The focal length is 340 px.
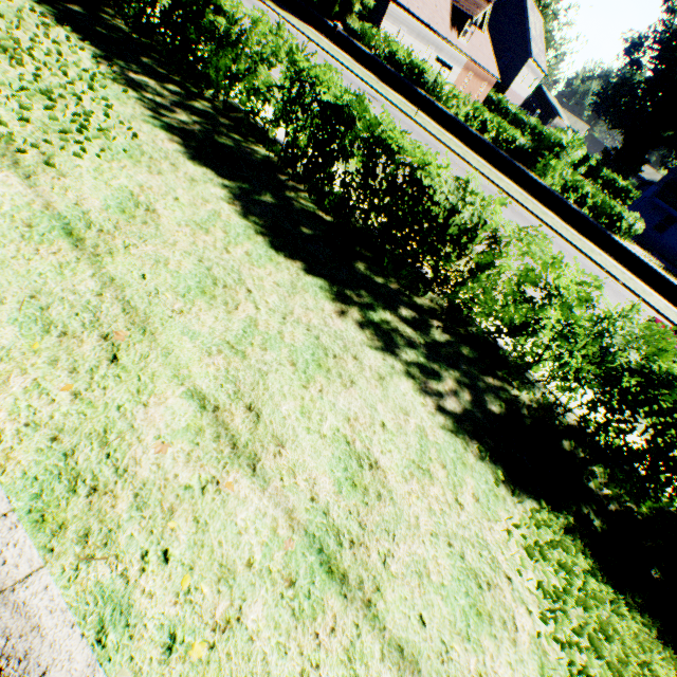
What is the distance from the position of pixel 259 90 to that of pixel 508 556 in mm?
7553

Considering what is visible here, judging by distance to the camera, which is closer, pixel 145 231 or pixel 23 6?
pixel 145 231

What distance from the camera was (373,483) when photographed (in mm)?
3195

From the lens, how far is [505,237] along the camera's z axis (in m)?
4.42

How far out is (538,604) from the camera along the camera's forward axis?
124 inches

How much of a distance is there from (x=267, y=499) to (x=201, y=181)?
183 inches

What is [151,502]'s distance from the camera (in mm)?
2348

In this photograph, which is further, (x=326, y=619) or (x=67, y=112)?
(x=67, y=112)

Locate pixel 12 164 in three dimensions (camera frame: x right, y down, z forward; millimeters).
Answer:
(-3572, -1905, 3705)

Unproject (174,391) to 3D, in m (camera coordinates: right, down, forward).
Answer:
(-1.41, 0.46, 2.91)

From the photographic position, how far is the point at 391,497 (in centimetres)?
319

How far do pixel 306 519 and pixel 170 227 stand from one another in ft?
12.0

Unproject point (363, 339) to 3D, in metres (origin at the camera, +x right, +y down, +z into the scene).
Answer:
(0.33, 0.01, 4.47)

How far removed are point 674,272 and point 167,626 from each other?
35.5m

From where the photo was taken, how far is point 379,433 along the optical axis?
3.60 metres

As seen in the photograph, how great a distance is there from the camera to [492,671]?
103 inches

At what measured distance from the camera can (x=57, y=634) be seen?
70.9 inches

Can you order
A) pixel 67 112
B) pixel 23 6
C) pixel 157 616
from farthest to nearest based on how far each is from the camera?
pixel 23 6 → pixel 67 112 → pixel 157 616

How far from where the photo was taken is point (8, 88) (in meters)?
4.50

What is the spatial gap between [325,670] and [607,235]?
20.5 metres

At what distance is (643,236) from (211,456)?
40747mm

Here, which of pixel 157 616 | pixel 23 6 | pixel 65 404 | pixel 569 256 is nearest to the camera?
pixel 157 616
